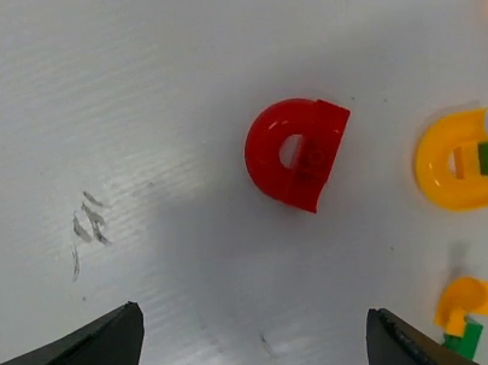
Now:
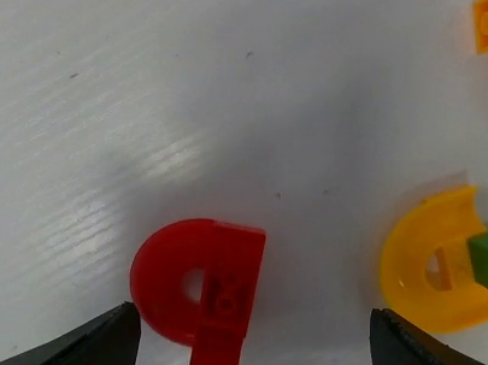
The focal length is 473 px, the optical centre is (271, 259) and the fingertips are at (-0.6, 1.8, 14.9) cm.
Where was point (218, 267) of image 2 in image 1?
[314, 130]
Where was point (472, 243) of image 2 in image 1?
[481, 147]
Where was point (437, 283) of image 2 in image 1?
[455, 173]
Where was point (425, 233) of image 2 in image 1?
[449, 135]
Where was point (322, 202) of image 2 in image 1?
[381, 107]
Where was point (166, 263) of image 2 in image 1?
[276, 126]
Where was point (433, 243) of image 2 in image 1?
[454, 144]
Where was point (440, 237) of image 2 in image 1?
[459, 140]
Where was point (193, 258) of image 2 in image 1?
[294, 126]
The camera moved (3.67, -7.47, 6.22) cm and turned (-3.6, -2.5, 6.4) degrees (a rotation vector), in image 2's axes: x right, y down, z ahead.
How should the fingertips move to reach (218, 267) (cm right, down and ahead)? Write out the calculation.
Match in image 1: (314, 130)
Lens distortion: small
Corrected for the turn = (314, 130) rotated by (3.6, 2.5, -6.4) degrees = (319, 92)
Shift in y = 92 − 267 = -175 px
Pixels from centre = 92 − 259 = -167 px
Depth = (focal length × move down − pixels from centre × move ahead) ÷ shift = (473 × (-7.47) − (-167) × 6.22) ÷ (-175) = (-3533.31 − (-1038.74)) ÷ (-175) = -2494.57 ÷ (-175) = 14.3 cm
Right of the camera = (x − centre x) × depth ÷ focal length = (218 − 271) × 14.3 ÷ 473 = -1.6 cm
Down from the camera = (y − centre y) × depth ÷ focal length = (267 − 259) × 14.3 ÷ 473 = 0.2 cm
From the fingertips = (right, down, depth) − fingertips = (-1.6, 0.2, 14.3) − (-0.6, 1.8, 14.9) = (-1.0, -1.6, -0.6) cm
Would closing now pinch that exact spot? maybe
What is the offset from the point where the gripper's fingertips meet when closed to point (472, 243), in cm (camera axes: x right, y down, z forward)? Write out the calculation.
Match in image 1: (481, 147)
Lens distortion: small
Corrected for the turn = (481, 147) rotated by (3.6, 2.5, -6.4) degrees = (494, 88)
Shift in y = 88 − 243 = -155 px
Pixels from centre = 88 − 259 = -171 px
Depth = (focal length × move down − pixels from centre × move ahead) ÷ shift = (473 × (-7.47) − (-171) × 6.22) ÷ (-155) = (-3533.31 − (-1063.62)) ÷ (-155) = -2469.69 ÷ (-155) = 15.9 cm
Right of the camera = (x − centre x) × depth ÷ focal length = (472 − 271) × 15.9 ÷ 473 = 6.8 cm
Down from the camera = (y − centre y) × depth ÷ focal length = (243 − 259) × 15.9 ÷ 473 = -0.5 cm
From the fingertips = (right, down, depth) − fingertips = (6.8, -0.5, 15.9) − (-0.6, 1.8, 14.9) = (7.4, -2.3, 1.0) cm
Would closing now pinch that exact spot? no
